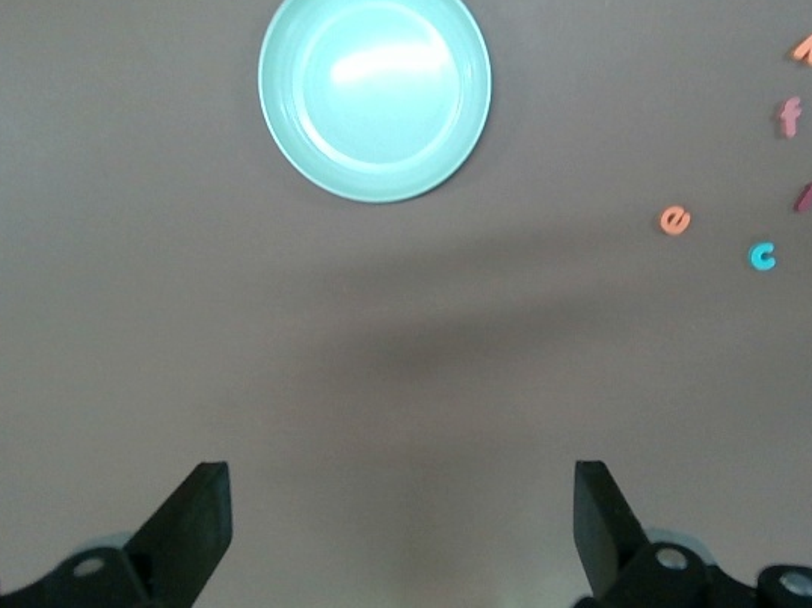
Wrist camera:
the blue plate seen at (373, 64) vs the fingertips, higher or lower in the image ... higher
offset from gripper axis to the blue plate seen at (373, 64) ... left by 4.8 cm / up by 19.4 cm
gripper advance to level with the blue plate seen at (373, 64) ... 35.8 cm
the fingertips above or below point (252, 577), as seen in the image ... above
